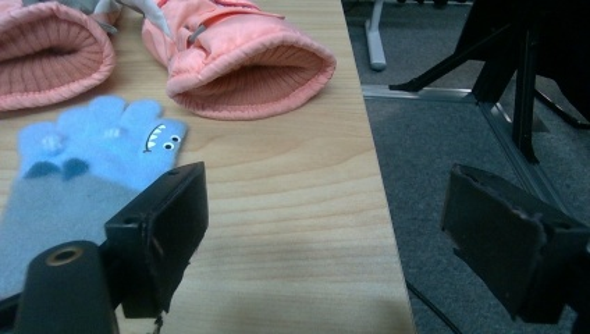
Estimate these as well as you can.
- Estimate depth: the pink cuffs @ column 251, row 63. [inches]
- 6.8 in
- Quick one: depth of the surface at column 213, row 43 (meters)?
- 0.162 m
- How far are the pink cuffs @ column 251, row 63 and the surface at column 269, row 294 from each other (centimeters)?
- 12.3 cm
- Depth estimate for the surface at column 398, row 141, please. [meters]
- 1.039 m
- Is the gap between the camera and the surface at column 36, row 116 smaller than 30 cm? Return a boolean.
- true
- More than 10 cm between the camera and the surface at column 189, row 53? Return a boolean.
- true
